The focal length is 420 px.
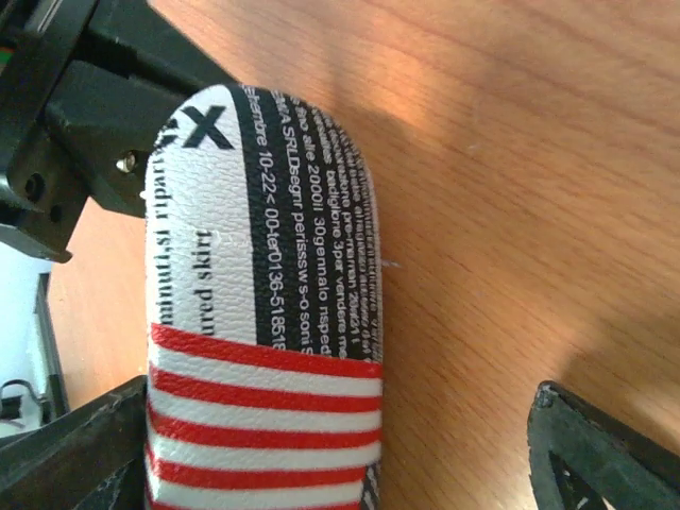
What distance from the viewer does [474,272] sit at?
114 millimetres

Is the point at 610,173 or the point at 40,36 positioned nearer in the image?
the point at 610,173

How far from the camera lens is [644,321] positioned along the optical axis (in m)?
0.086

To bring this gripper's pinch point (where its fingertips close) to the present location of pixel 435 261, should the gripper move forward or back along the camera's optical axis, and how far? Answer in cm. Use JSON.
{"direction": "forward", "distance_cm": 2.8}

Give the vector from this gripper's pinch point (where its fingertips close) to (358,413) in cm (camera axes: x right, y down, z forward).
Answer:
(0.3, 0.5, 0.2)

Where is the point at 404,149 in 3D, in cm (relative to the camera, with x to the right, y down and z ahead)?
(2.1, -3.3, 13.3)

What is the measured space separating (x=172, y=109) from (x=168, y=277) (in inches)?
2.49

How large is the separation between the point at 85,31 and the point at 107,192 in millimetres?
50

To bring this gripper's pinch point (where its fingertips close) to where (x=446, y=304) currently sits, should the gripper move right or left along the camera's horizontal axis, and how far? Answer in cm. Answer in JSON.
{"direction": "right", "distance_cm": 3.0}

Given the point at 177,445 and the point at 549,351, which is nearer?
the point at 177,445

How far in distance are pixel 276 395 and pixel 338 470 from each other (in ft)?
0.080

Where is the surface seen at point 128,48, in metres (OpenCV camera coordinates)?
(-0.063, -0.061, 0.122)

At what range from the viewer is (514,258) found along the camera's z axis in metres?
0.106

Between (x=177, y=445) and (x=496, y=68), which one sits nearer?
(x=177, y=445)

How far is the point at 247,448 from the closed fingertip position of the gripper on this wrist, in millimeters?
25

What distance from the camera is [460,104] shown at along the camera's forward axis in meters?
0.118

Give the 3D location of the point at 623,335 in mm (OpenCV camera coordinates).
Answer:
(61, 18, 89)

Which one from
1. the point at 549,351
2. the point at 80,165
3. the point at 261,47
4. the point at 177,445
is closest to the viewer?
the point at 177,445

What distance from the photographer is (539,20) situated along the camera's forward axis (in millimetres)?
102

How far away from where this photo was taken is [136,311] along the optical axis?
0.321m

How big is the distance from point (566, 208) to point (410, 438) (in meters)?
0.081

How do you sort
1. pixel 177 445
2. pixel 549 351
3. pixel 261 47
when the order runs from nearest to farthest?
pixel 177 445, pixel 549 351, pixel 261 47

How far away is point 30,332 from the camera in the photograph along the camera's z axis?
0.701m

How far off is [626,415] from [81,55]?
6.61 inches

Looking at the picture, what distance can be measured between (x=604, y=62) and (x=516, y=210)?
0.038 meters

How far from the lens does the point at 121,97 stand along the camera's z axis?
11.6cm

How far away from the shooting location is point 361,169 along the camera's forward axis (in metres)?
0.108
